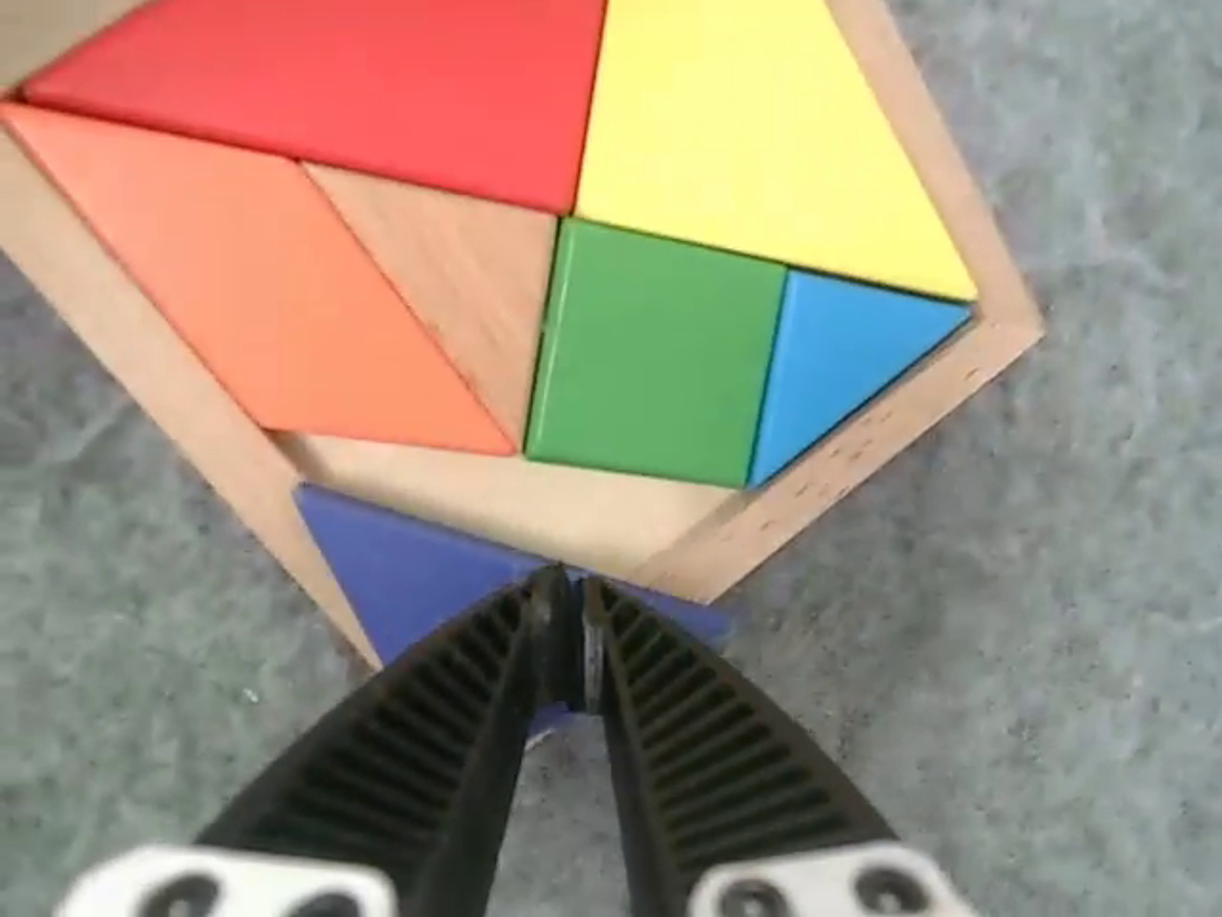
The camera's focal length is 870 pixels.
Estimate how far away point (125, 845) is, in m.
0.125
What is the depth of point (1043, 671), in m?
0.166
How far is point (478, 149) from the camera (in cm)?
12.0
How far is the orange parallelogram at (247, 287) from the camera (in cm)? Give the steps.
Actual size: about 2.6 cm
Edges: (186, 339), (337, 213)
Size in pixels = sqrt((337 - 186)^2 + (339 - 213)^2) = 197 px
Distance from the camera = focal length * actual size / size in pixels = 870 * 2.6 / 197 = 11.5 cm
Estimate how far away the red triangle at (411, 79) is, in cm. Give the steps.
Actual size: about 6.1 cm
Edges: (107, 31), (587, 108)
Size in pixels = sqrt((587 - 107)^2 + (108 - 31)^2) = 486 px
Distance from the camera = focal length * actual size / size in pixels = 870 * 6.1 / 486 = 10.9 cm
